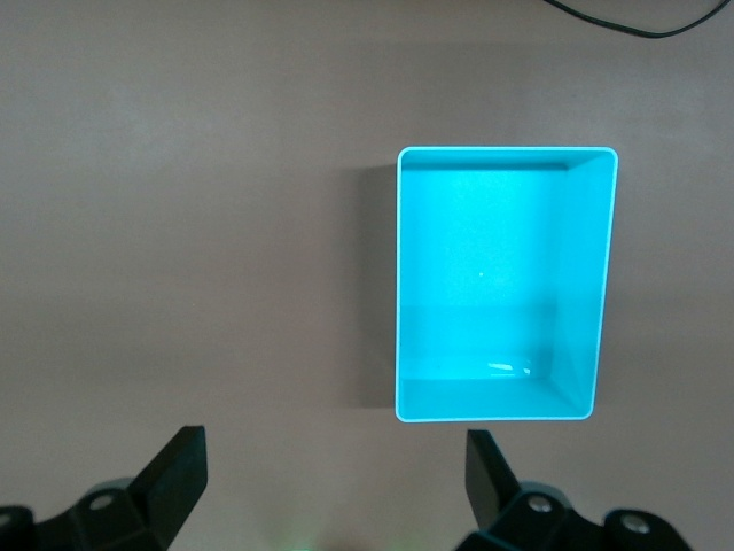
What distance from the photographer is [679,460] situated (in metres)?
0.652

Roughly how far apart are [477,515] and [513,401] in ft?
1.565

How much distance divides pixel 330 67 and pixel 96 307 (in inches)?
17.43

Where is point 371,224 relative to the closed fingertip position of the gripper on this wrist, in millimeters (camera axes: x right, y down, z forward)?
(13, -129, 419)

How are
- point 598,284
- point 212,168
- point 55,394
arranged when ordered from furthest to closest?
point 55,394 > point 212,168 > point 598,284

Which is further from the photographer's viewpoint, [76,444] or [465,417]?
[76,444]

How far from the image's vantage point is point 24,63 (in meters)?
0.539

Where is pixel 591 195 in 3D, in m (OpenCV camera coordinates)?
(0.274, -0.101, 0.546)

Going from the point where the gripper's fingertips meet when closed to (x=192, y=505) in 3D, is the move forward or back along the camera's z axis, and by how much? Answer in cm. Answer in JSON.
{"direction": "back", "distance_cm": 2.4}

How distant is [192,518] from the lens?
0.658m

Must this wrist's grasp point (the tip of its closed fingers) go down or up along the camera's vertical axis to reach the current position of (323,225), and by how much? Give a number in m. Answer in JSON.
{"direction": "up", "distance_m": 0.127}

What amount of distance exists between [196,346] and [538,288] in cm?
47.5

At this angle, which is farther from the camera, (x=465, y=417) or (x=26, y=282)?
(x=26, y=282)

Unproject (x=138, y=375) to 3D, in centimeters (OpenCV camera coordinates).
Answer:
(-32.3, 13.8, 61.6)

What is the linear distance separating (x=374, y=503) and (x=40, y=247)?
1.921 feet

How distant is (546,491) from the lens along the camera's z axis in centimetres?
10.5

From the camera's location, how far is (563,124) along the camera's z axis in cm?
56.2

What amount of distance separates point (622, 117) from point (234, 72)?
19.38 inches

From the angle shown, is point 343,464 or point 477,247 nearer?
point 477,247

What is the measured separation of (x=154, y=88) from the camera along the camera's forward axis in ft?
1.794

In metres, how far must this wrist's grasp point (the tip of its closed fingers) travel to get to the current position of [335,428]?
0.498

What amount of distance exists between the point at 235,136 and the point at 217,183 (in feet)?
0.210

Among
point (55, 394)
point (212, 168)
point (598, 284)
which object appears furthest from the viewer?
point (55, 394)

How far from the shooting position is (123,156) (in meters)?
0.561

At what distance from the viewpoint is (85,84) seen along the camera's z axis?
0.544m

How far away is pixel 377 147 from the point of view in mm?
564

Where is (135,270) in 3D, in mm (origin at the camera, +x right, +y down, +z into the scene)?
(-312, -9, 589)
